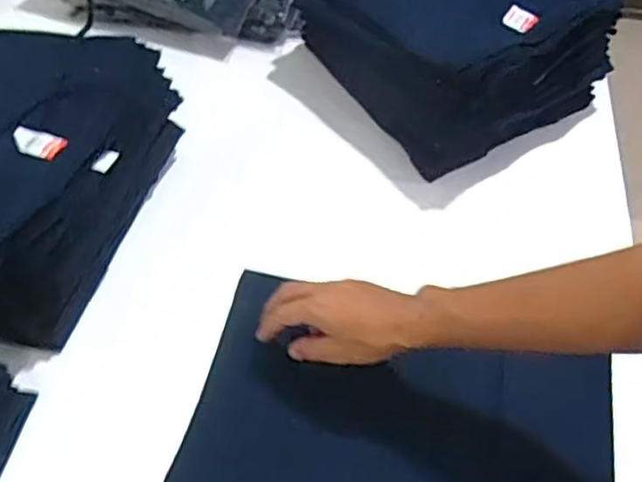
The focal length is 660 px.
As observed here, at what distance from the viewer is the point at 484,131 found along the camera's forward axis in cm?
83.3

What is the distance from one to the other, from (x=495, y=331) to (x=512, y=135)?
1.293ft

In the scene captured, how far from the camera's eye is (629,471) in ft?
2.01

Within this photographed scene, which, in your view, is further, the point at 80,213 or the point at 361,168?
the point at 361,168

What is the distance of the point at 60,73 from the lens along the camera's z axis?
706 mm

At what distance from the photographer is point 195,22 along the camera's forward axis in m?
0.96

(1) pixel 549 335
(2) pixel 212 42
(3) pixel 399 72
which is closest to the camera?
(1) pixel 549 335

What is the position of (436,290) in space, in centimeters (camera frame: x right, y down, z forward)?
(10.6, 4.4, 59.1)

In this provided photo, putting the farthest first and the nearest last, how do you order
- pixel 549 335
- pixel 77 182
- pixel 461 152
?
pixel 461 152
pixel 77 182
pixel 549 335

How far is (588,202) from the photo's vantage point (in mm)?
960

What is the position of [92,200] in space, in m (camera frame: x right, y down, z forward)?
(-0.223, -0.042, 0.696)

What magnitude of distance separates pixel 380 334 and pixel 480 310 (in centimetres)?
9.2

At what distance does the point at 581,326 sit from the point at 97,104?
0.51 m

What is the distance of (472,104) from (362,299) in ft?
1.09

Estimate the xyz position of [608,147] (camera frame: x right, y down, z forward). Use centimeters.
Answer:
(42.3, -13.6, 91.7)

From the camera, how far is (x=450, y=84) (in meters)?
0.78

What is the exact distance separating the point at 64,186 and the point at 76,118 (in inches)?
2.72

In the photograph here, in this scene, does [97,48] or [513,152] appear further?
[513,152]

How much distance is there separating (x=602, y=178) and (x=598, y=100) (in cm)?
13.5

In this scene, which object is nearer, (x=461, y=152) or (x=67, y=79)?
(x=67, y=79)

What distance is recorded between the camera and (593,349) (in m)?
0.50

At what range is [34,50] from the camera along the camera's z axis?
748mm

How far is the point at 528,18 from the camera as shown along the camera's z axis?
2.566 feet
